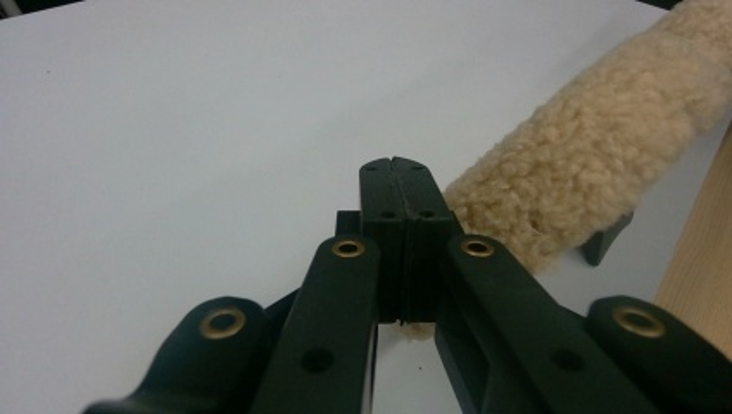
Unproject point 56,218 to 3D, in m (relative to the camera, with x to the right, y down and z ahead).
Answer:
(-0.164, 0.006, 0.197)

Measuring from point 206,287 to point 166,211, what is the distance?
0.187 feet

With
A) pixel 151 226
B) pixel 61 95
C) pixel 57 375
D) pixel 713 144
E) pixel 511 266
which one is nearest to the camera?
pixel 511 266

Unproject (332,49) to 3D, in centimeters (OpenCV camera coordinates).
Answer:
(-3.1, -14.6, 34.3)

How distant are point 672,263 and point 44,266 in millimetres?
353

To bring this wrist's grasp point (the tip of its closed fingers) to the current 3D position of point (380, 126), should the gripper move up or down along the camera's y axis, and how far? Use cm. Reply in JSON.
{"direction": "up", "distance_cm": 5.4}

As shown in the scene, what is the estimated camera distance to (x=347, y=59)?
0.333 metres

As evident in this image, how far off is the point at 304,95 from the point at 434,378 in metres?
0.221

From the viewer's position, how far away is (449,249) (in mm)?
79

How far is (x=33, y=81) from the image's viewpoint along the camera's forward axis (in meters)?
0.274

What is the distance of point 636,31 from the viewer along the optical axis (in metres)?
0.426

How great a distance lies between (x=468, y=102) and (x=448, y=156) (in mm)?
74

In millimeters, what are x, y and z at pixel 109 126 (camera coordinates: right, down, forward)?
(-171, -54, 248)

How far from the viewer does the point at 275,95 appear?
0.288 metres

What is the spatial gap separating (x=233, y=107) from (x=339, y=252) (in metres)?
0.229

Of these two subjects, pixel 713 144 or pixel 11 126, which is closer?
pixel 11 126

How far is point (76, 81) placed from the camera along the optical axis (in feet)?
0.914

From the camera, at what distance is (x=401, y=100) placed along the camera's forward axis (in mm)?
298

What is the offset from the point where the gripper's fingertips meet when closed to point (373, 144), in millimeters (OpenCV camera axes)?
(1, -39, 152)

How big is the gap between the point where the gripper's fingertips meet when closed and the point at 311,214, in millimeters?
112

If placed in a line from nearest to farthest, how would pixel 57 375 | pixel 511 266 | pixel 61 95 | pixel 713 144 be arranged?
1. pixel 511 266
2. pixel 57 375
3. pixel 61 95
4. pixel 713 144

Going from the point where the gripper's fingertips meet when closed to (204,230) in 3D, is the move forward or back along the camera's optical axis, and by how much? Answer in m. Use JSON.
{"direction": "forward", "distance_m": 0.093}

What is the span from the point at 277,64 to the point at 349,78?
6.4 cm

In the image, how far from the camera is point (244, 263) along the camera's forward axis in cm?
18.9

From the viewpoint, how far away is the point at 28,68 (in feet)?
0.934

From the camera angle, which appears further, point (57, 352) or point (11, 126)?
point (11, 126)
